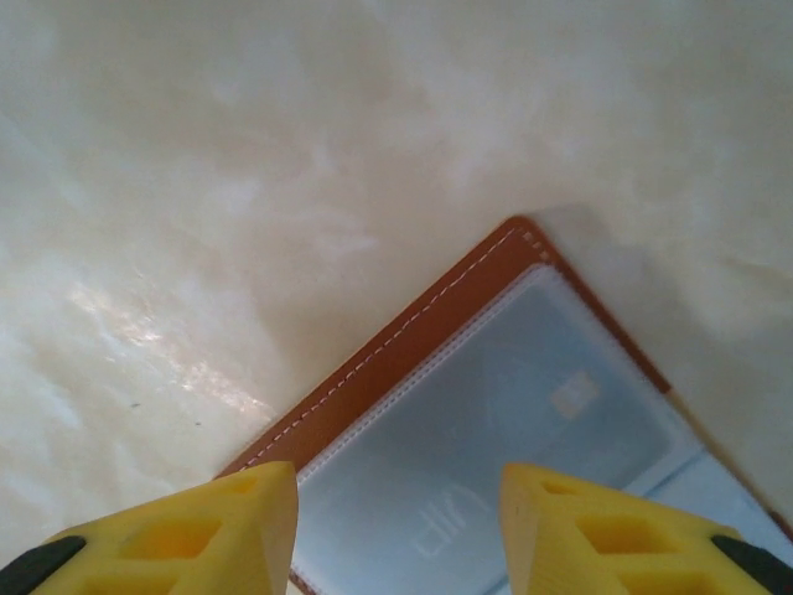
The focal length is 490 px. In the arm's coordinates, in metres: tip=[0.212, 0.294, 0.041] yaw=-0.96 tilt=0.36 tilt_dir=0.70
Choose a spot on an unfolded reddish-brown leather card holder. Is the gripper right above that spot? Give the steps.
Unfolded reddish-brown leather card holder: pixel (397, 332)
Going straight down, the gripper lands at: (402, 440)
Error right in the image ≈ -0.001 m
Error up in the image ≈ 0.025 m
Image right, in the arm's axes = (cos(yaw), sin(yaw)) = (cos(-0.96), sin(-0.96)) = (0.574, -0.819)
Image up, in the arm's axes = (-sin(yaw), cos(yaw)) = (0.819, 0.574)
Move = error right · image right + error up · image up = -0.001 · (0.574, -0.819) + 0.025 · (0.819, 0.574) = (0.020, 0.015) m
Goal = tip + move = (0.212, 0.294) + (0.020, 0.015) = (0.232, 0.309) m
Length of the move = √(0.020² + 0.015²) = 0.025 m
Lined up (within 0.02 m)? 0.025 ≥ 0.02, so no
